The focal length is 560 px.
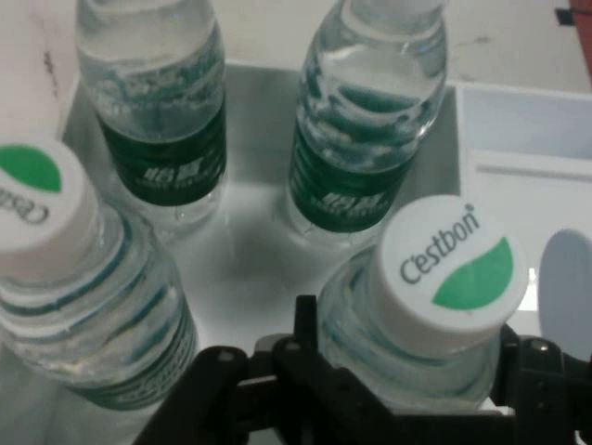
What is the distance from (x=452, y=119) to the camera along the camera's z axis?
29.3 cm

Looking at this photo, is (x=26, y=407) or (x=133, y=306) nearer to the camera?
(x=133, y=306)

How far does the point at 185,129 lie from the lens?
0.246 meters

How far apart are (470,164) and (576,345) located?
95mm

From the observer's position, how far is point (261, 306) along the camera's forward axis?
0.317m

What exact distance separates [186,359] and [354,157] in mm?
117

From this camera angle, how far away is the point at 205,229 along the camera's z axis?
33.6 cm

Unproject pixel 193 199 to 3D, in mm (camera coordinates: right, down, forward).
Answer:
(-55, -12, 299)

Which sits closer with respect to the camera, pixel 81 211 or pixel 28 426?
pixel 81 211

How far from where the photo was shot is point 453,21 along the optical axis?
0.424m

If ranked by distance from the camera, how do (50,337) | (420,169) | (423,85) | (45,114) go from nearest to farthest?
1. (50,337)
2. (423,85)
3. (420,169)
4. (45,114)

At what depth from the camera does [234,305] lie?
0.317 m

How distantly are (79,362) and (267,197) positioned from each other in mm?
184

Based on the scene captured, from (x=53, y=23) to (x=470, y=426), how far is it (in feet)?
1.310

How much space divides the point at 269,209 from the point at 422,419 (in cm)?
24.4

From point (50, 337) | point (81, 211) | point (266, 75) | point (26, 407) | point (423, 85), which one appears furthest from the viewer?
point (266, 75)

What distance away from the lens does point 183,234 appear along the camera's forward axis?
0.333 m

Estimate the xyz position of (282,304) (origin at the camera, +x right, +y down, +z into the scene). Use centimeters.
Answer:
(-0.8, 4.7, 31.9)

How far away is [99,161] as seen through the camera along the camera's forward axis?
1.060ft

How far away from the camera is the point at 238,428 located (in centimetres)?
12.7

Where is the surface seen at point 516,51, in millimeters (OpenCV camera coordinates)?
(161, -125, 415)

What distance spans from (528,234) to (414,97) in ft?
0.318
